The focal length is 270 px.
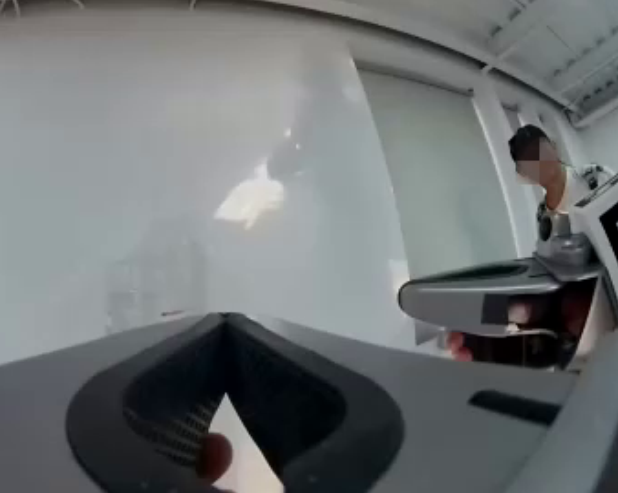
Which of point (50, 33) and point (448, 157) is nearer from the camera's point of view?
point (50, 33)

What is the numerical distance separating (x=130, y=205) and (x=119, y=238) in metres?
0.129

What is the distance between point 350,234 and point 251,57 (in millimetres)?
982

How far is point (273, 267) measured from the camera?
107.0 cm

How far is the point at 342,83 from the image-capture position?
4.488ft

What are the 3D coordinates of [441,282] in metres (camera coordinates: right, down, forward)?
(0.092, 0.027, 0.199)

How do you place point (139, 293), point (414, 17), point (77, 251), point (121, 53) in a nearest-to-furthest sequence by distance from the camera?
point (139, 293)
point (77, 251)
point (121, 53)
point (414, 17)

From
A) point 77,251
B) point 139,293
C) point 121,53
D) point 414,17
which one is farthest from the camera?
point 414,17

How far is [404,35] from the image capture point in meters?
1.704

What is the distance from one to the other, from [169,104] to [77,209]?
1.885 ft

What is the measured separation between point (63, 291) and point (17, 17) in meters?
1.483

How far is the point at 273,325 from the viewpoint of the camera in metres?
0.105

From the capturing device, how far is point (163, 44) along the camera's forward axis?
3.052 ft

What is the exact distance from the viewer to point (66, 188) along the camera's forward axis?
72.4cm

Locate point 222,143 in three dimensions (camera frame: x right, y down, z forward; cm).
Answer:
(-34.2, -41.8, 102.2)

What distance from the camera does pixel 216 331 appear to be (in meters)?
0.102

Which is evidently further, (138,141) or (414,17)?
(414,17)

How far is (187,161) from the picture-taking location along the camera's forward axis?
94.9 centimetres

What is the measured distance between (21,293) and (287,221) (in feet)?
3.443

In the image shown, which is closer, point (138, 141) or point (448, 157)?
point (138, 141)

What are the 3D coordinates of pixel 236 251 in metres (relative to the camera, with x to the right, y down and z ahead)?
(-0.264, 0.022, 1.010)

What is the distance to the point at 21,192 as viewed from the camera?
0.634 metres

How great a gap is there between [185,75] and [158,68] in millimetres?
134
